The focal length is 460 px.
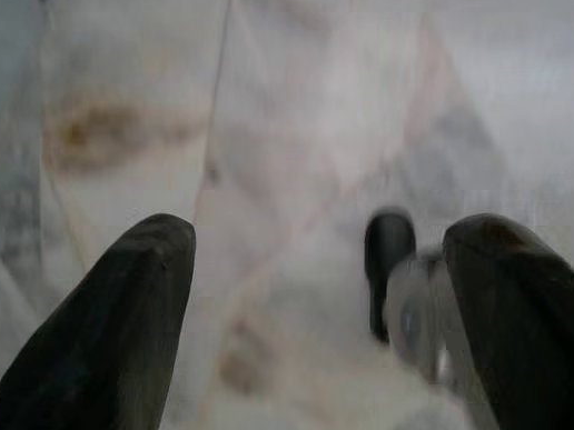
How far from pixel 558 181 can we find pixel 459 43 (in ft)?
0.754

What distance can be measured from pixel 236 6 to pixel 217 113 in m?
0.153

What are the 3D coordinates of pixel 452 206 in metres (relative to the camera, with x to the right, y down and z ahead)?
(0.227, -0.012, 0.620)

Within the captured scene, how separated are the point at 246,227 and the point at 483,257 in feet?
1.877

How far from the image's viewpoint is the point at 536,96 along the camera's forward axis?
0.597 meters

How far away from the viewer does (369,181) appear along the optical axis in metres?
0.626

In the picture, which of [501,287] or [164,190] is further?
[164,190]

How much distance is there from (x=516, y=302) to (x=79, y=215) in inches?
27.17

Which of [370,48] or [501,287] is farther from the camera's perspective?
[370,48]

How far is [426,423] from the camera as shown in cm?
65.2

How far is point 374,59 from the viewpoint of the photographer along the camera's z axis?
2.005ft

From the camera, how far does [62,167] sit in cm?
66.7

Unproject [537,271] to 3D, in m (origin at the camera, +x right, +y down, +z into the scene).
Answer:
(0.039, 0.009, 0.071)

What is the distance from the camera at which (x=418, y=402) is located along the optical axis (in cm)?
65.0

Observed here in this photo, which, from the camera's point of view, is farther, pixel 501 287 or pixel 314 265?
pixel 314 265

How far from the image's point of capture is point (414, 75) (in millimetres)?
608

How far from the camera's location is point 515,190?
611mm

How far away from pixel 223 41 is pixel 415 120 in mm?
291

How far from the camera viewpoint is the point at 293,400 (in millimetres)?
670

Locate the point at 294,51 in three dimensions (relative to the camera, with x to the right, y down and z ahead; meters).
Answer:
(0.009, -0.227, 0.621)

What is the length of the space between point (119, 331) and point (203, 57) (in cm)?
62.9
